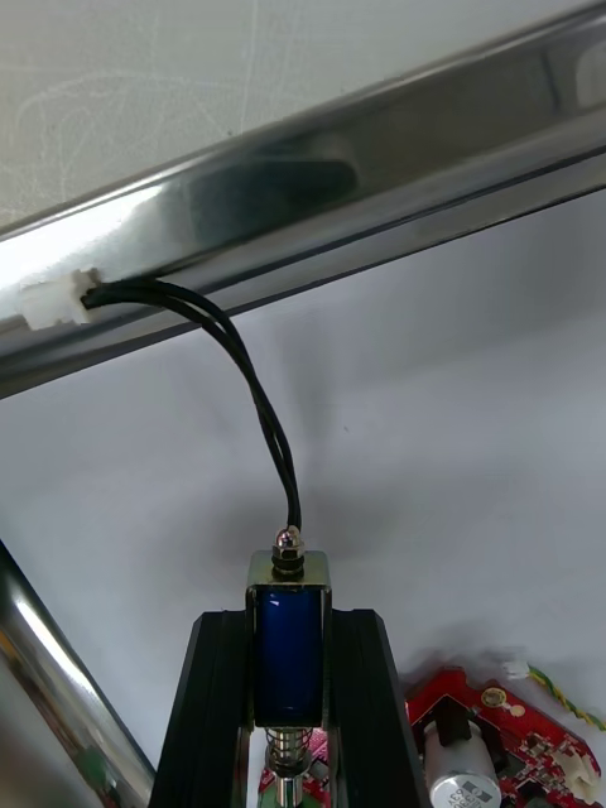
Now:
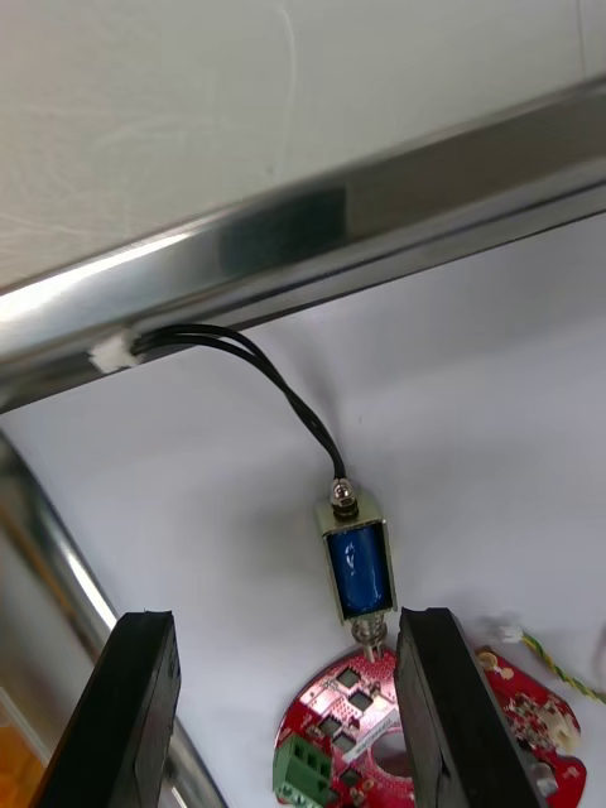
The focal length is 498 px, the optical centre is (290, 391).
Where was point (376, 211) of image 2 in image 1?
[356, 172]
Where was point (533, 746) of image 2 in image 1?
[547, 791]
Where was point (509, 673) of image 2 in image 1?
[520, 710]
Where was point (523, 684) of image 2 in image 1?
[535, 723]
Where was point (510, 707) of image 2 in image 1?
[522, 748]
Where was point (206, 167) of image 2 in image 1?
[155, 131]
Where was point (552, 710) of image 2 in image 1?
[569, 751]
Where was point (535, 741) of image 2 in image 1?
[550, 785]
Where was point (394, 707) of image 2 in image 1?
hidden
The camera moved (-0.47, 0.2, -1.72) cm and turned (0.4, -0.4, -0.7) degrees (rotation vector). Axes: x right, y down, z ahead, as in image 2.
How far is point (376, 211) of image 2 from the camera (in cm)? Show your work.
Same point in image 1: (356, 172)
Lens distortion: small
Without the rotation = (356, 172) rotated by (-0.4, 0.4, 0.7) degrees = (362, 177)
Shift in y = 177 - 211 = -34 px
Pixels from centre = 177 - 391 = -214 px
Depth = (focal length * move down - pixels from centre * move ahead) / shift = (498 * 0.2 - (-214) * (-1.72)) / (-34) = (99.6 - 368.08) / (-34) = -268.48 / (-34) = 7.9 cm
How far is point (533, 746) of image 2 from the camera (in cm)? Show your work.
Same point in image 1: (547, 791)
Lens distortion: small
Without the rotation = (547, 791) rotated by (-0.4, 0.4, 0.7) degrees = (548, 801)
Shift in y = 801 - 746 = 55 px
Pixels from centre = 801 - 391 = 410 px
Depth = (focal length * move down - pixels from centre * move ahead) / shift = (498 * 0.2 - 410 * (-1.72)) / 55 = (99.6 - (-705.2)) / 55 = 804.8 / 55 = 14.6 cm
